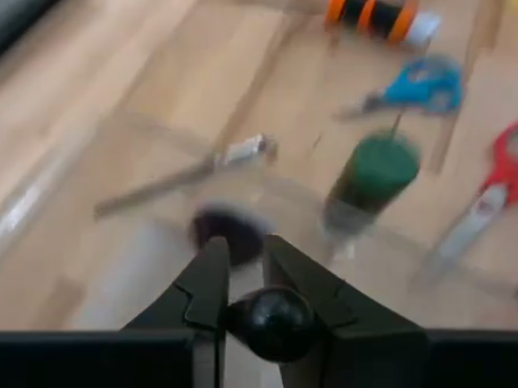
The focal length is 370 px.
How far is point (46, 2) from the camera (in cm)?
38.2
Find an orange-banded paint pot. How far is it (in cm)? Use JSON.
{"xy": [385, 16], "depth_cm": 34.0}
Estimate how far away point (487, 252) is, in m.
0.267
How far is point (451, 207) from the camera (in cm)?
28.4
